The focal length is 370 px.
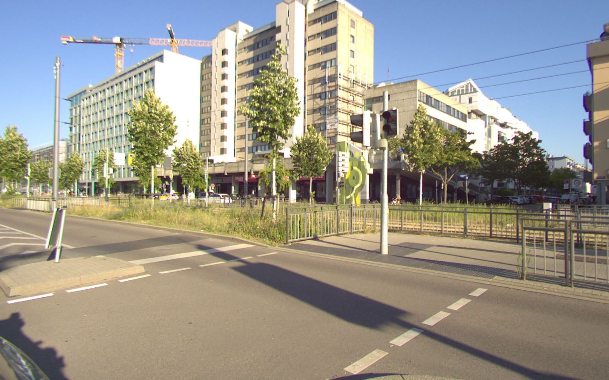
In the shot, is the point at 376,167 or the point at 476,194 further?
the point at 476,194

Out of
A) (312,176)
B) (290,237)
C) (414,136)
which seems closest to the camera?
(290,237)

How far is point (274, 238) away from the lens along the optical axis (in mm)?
10217

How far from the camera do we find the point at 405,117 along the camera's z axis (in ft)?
210

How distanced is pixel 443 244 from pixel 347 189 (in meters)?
37.8

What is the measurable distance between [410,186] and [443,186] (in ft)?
66.6

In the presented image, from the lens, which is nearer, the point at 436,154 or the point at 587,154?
the point at 436,154

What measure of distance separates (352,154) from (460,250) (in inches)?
1535

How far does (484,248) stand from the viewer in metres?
8.69

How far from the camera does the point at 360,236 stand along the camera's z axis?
1140 cm

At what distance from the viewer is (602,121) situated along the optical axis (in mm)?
32151

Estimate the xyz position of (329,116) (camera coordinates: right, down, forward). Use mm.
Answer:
(4631, -12828, 65444)

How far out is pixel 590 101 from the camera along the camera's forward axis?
3898 cm

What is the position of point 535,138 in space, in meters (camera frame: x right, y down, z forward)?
(45.73, -9.87, 70.94)

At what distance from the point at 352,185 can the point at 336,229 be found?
119 ft

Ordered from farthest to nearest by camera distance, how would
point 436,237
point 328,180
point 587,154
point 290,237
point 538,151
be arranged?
point 538,151 > point 328,180 > point 587,154 > point 436,237 > point 290,237

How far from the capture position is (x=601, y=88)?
3217 centimetres

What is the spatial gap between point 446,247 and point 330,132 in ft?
189

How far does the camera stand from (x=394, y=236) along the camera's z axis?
11942 millimetres

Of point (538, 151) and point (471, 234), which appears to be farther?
point (538, 151)

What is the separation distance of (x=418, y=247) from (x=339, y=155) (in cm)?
3286

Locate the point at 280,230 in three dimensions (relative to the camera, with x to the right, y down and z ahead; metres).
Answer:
(-0.68, 1.12, 10.53)

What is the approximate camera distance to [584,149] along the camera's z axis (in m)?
39.3
